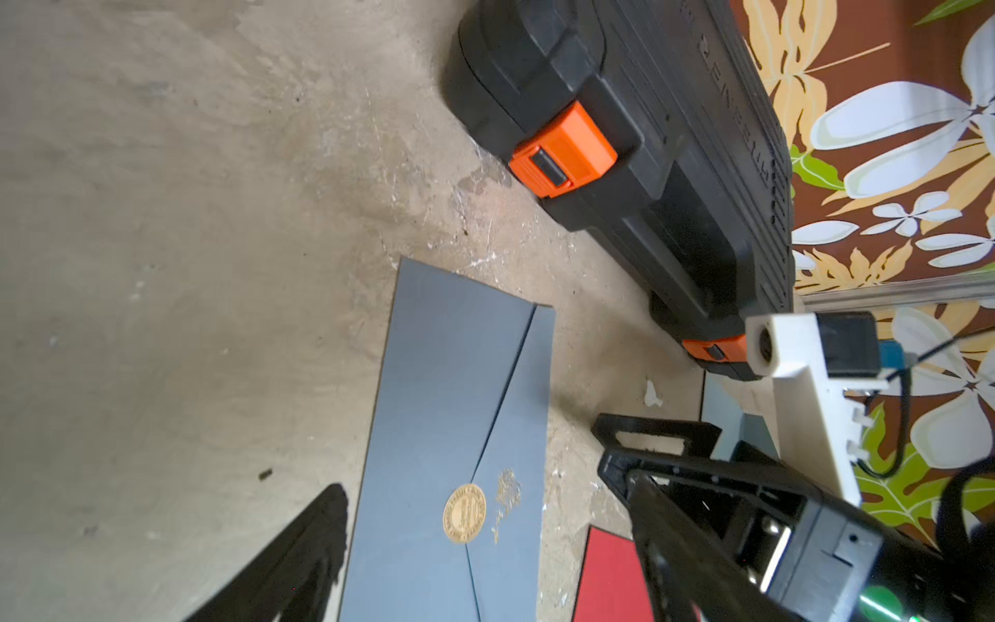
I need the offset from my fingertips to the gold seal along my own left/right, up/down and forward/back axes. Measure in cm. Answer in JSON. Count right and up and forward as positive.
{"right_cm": -1.5, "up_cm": -7.8, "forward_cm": 5.0}
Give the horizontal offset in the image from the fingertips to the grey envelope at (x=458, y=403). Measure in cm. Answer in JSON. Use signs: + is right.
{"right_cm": -1.8}
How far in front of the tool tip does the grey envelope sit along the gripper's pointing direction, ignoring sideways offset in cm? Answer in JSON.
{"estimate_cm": 7.7}
